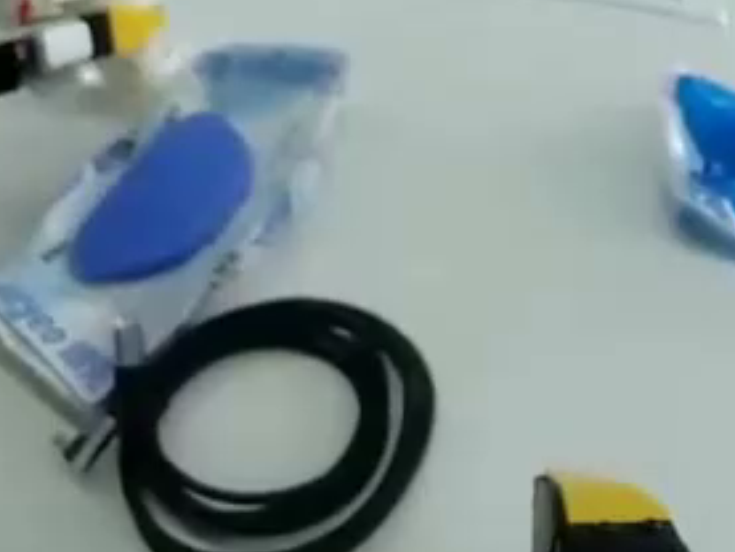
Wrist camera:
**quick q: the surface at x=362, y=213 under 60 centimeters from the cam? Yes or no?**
Yes

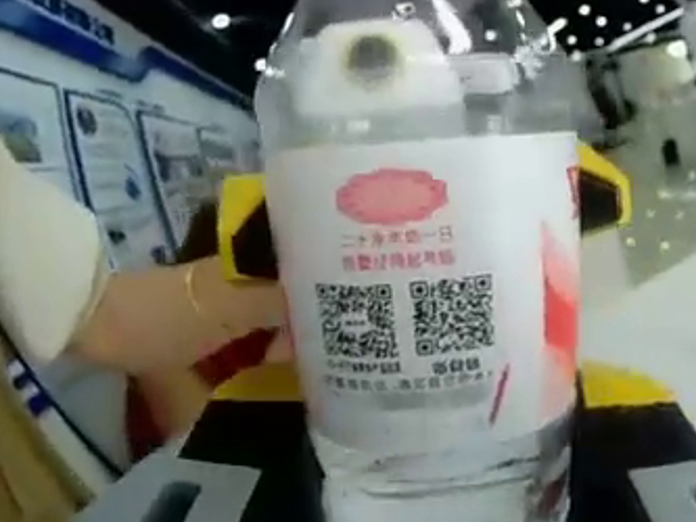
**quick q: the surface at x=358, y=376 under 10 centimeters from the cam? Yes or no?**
Yes

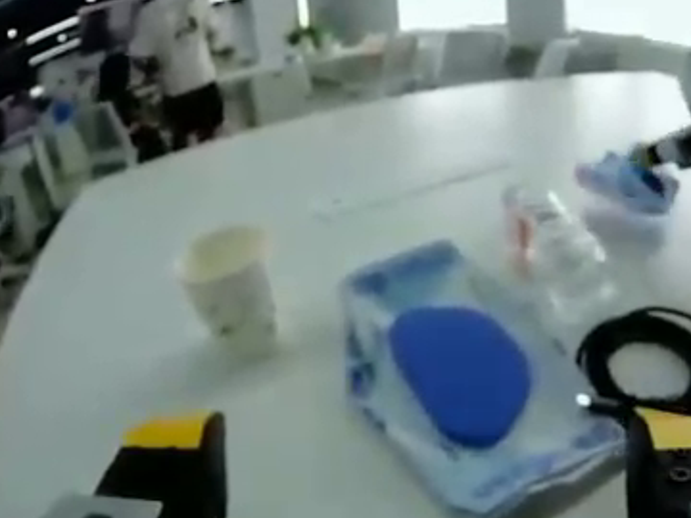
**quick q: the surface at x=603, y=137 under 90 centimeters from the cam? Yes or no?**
Yes

